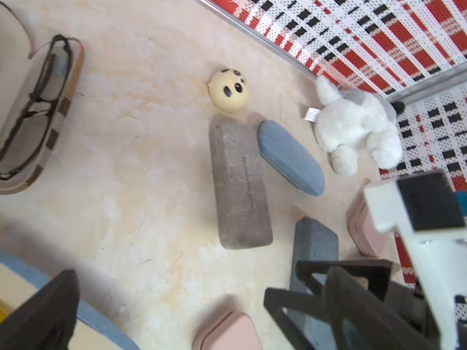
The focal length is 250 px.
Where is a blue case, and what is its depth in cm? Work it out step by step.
Pixel: (283, 151)
Edges: (258, 128), (324, 190)
Apparent size = sqrt((324 - 258)^2 + (190 - 128)^2) = 91 px
Real size ≈ 15.8 cm
Depth = focal length * real size / apparent size = 250 * 15.8 / 91 = 43.4 cm
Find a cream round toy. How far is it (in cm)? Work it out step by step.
Pixel: (227, 85)
Edges: (219, 71), (238, 110)
Apparent size = sqrt((238 - 219)^2 + (110 - 71)^2) = 43 px
Real size ≈ 6.5 cm
Depth = focal length * real size / apparent size = 250 * 6.5 / 43 = 37.8 cm
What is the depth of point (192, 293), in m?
0.291
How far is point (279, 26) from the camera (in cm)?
58.7
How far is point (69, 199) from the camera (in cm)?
25.4
